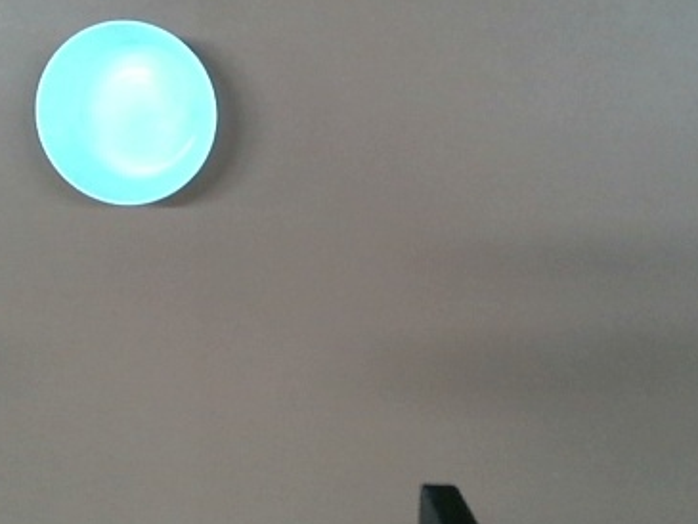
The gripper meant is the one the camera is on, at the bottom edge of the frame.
Measured in the wrist cam image, the blue bowl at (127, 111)'s vertical distance from the end effector's aim line is 10.1 centimetres up.
The fingertips would draw even with the blue bowl after a forward move of 37.3 centimetres.
